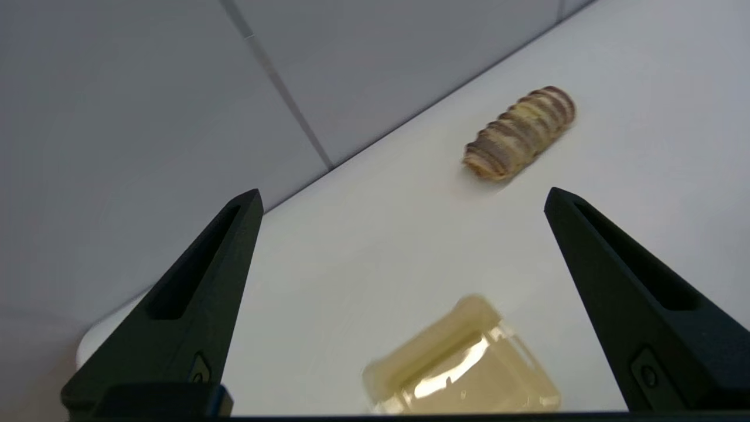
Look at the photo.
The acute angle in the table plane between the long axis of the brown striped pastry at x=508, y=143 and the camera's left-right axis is 38°.
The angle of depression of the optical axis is 58°.
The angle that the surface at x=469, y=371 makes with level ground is 3°.
